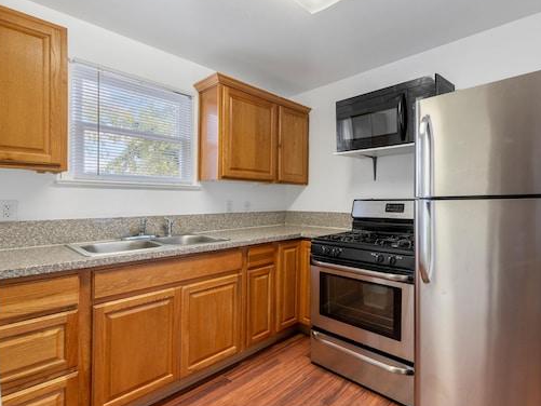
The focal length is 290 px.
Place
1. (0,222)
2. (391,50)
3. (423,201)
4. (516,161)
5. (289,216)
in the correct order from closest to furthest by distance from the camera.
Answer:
(516,161)
(423,201)
(0,222)
(391,50)
(289,216)

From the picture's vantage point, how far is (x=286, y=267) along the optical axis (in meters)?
2.53

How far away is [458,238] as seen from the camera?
1.39 metres

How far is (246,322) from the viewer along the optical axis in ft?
7.37

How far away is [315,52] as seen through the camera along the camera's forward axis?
2.41m

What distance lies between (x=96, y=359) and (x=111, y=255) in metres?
0.54

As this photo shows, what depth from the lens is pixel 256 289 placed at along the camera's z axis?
2315mm

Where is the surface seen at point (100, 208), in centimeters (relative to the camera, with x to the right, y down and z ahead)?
(-118, 4, 213)

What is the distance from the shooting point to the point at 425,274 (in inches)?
59.1

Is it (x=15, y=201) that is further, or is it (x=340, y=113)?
(x=340, y=113)

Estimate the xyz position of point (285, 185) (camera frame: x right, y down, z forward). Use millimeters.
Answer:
(185, -209, 3396)

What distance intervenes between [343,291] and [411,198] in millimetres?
972

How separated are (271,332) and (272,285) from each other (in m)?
0.38

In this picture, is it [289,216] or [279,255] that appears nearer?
[279,255]

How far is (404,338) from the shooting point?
1728 millimetres

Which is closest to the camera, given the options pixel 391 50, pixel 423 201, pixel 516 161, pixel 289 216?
pixel 516 161

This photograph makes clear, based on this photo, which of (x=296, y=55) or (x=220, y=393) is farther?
(x=296, y=55)

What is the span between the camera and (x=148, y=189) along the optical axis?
7.71ft

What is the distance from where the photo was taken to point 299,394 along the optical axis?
190cm

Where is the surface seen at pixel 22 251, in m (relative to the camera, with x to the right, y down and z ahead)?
(-1.39, 0.27, 1.73)

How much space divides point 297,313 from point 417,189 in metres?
1.63

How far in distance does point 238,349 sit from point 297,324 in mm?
735

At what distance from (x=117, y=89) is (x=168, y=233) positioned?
1.14 m
